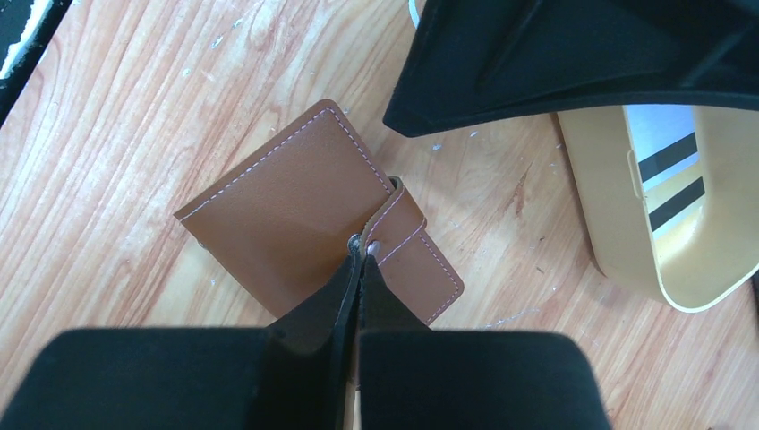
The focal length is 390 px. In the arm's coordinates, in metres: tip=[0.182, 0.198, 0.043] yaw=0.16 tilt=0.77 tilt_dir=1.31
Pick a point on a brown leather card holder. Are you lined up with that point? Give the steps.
Brown leather card holder: at (309, 194)
Where the gripper would land if lowered straight down: (339, 244)
Offset right in the picture ≈ -0.018 m
Offset up in the picture ≈ 0.027 m
Picture right, in the arm's axes = (cos(yaw), sin(yaw)) = (cos(0.16), sin(0.16)) = (0.987, 0.159)
Picture up, in the arm's axes = (-sin(yaw), cos(yaw)) = (-0.159, 0.987)
Move = offset right × picture right + offset up × picture up = -0.018 × (0.987, 0.159) + 0.027 × (-0.159, 0.987) = (-0.022, 0.024) m
Goal = tip + move = (0.182, 0.198) + (-0.022, 0.024) = (0.160, 0.222) m
Distance to move = √((-0.022)² + 0.024²) = 0.033 m
Lined up (within 0.02 m)? 0.033 ≥ 0.02, so no
